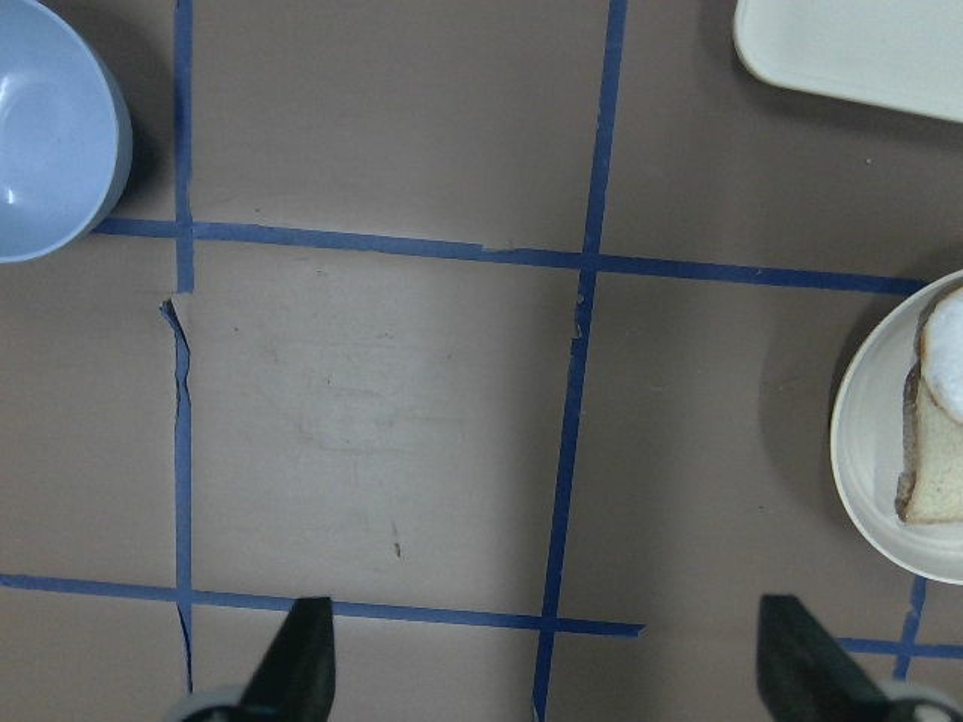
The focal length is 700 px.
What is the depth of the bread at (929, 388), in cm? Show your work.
True size ~ 13.3 cm
Opposite edges: (929, 307), (929, 522)
Apparent size = 522 - 307 = 215 px
Depth = focal length * true size / apparent size = 700 * 13.3 / 215 = 43.3 cm
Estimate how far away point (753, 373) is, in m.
0.428
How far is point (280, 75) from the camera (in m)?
0.394
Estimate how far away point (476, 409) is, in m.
0.432
